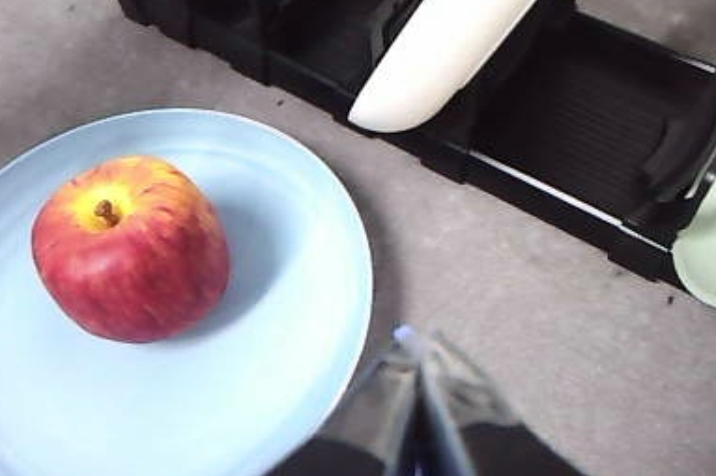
Is the apple near [129, 241] small enough across to fit a 2.8 centimetres opening? Reply YES or NO.
NO
